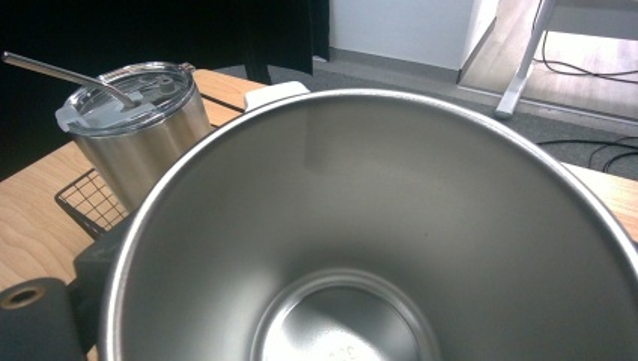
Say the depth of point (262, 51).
1.56 metres from the camera.
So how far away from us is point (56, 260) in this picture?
About 0.33 metres from the camera.
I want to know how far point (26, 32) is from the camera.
Estimated at 0.90 metres.
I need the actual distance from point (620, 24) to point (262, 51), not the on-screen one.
Straight line: 1.55 metres.
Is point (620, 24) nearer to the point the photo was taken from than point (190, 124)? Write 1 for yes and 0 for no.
0
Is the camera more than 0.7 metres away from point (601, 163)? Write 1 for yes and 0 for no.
1
